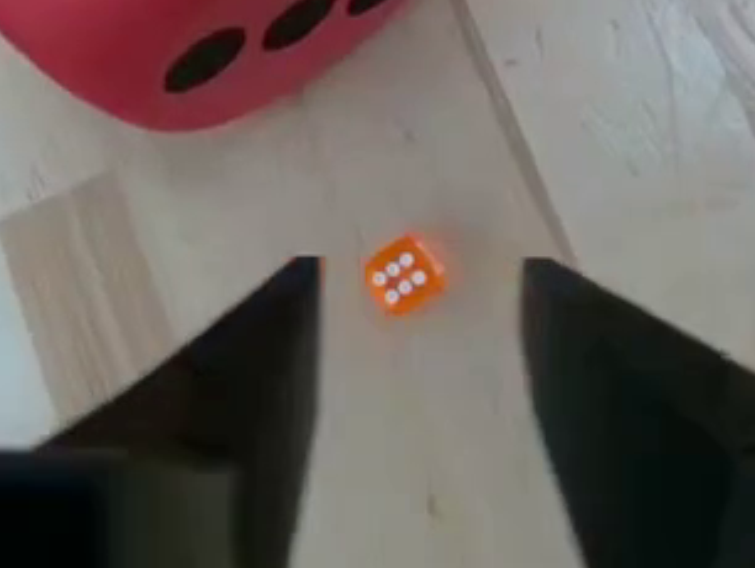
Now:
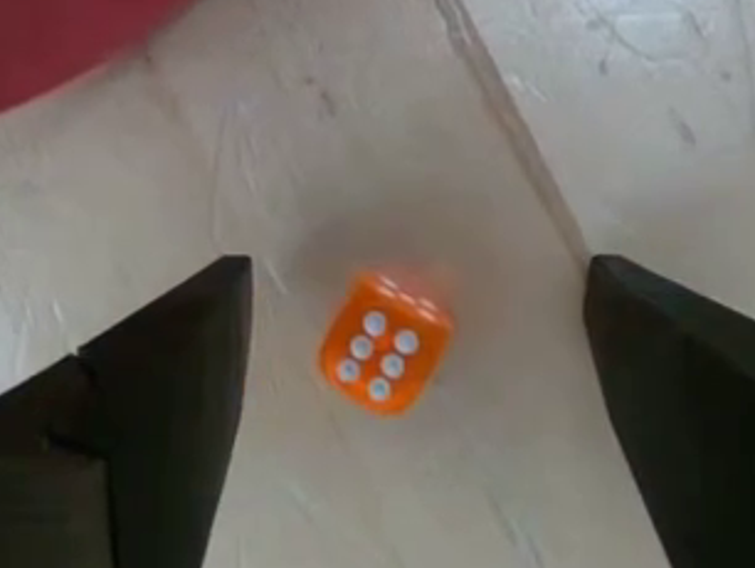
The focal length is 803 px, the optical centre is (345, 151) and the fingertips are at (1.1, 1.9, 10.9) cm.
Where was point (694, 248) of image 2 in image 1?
[632, 241]
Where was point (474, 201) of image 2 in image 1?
[494, 200]
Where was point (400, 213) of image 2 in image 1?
[446, 203]
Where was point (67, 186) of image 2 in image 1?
[243, 175]
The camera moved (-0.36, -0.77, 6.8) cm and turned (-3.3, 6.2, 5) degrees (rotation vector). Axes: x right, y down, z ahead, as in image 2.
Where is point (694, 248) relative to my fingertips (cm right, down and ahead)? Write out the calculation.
In image 1: (632, 241)
Lens distortion: small
Without the rotation = (632, 241) rotated by (3.3, -6.2, -5) degrees = (541, 172)
Parallax in x = 541 − 694 = -153 px
Pixels from centre = 541 − 345 = 196 px
Depth = (focal length × move right − pixels from centre × move ahead) ÷ parallax = (803 × (-0.36) − 196 × 6.8) ÷ (-153) = (-289.08 − 1332.8) ÷ (-153) = -1621.88 ÷ (-153) = 10.6 cm
Right of the camera = (x − centre x) × depth ÷ focal length = (694 − 345) × 10.6 ÷ 803 = 4.6 cm
Down from the camera = (y − centre y) × depth ÷ focal length = (248 − 151) × 10.6 ÷ 803 = 1.3 cm
Offset = (right, down, depth) − fingertips = (4.6, 1.3, 10.6) − (1.1, 1.9, 10.9) = (3.5, -0.6, -0.3) cm
If I closed now, would that point be between the fingertips? maybe
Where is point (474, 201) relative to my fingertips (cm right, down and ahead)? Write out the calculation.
In image 1: (494, 200)
Lens distortion: small
Without the rotation = (494, 200) rotated by (3.3, -6.2, -5) degrees = (407, 144)
Parallax in x = 407 − 474 = -67 px
Pixels from centre = 407 − 345 = 62 px
Depth = (focal length × move right − pixels from centre × move ahead) ÷ parallax = (803 × (-0.36) − 62 × 6.8) ÷ (-67) = (-289.08 − 421.6) ÷ (-67) = -710.68 ÷ (-67) = 10.6 cm
Right of the camera = (x − centre x) × depth ÷ focal length = (474 − 345) × 10.6 ÷ 803 = 1.7 cm
Down from the camera = (y − centre y) × depth ÷ focal length = (201 − 151) × 10.6 ÷ 803 = 0.7 cm
Offset = (right, down, depth) − fingertips = (1.7, 0.7, 10.6) − (1.1, 1.9, 10.9) = (0.6, -1.2, -0.3) cm
If I closed now, would that point be between the fingertips? maybe
